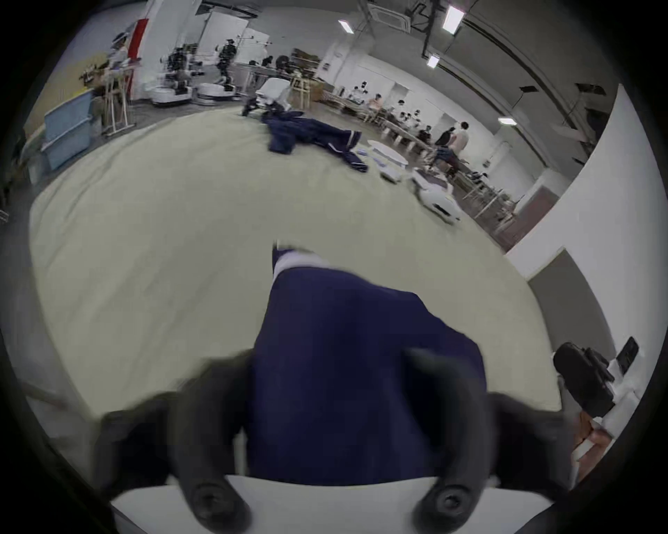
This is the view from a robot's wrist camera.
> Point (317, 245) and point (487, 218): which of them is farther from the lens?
point (487, 218)
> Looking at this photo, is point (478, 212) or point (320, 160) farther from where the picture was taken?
point (478, 212)
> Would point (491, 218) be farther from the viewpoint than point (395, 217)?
yep
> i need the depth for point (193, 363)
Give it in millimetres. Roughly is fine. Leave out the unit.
140
